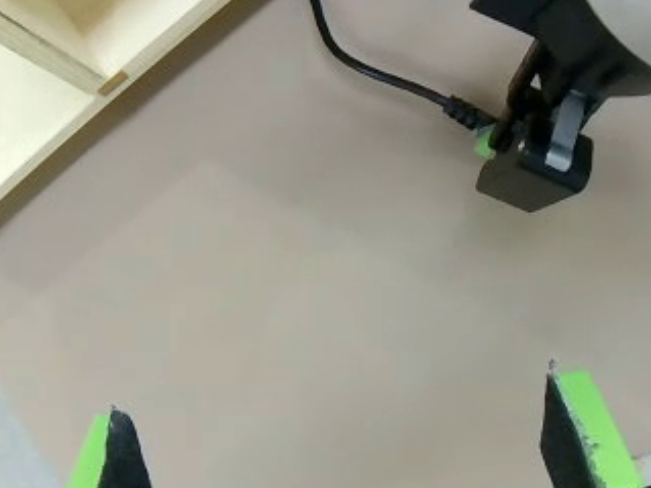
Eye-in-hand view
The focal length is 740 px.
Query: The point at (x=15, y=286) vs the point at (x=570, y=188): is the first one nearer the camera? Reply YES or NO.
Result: NO.
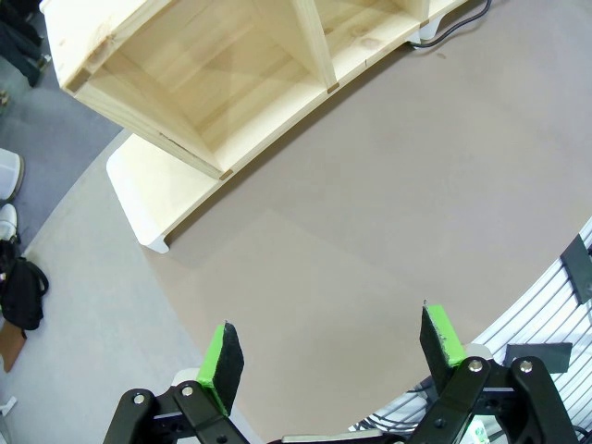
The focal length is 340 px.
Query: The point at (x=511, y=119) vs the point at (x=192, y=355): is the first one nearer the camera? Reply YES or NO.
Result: YES.
